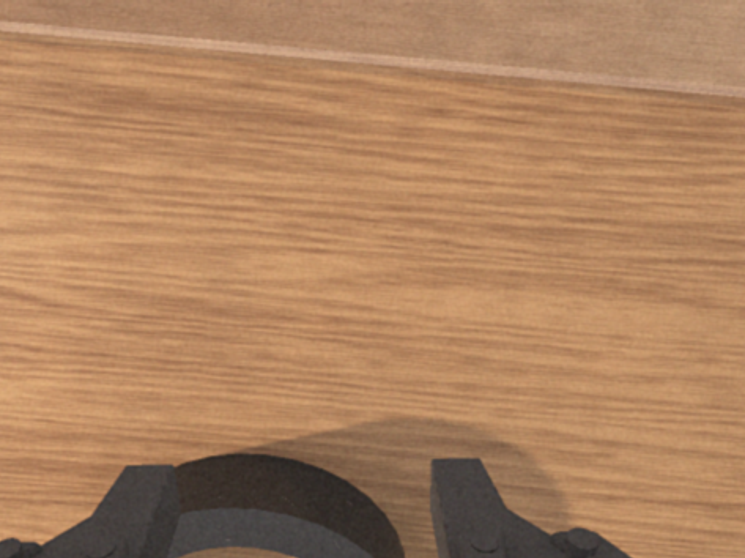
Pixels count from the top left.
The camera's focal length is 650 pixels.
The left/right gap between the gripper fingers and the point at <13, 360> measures 3.6 inches to the left.
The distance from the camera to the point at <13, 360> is 7.7 inches.
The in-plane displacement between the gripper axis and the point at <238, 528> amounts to 0.9 inches to the left and 2.1 inches down.
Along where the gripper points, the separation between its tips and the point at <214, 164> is 2.6 inches.
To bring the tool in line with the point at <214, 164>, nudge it left.
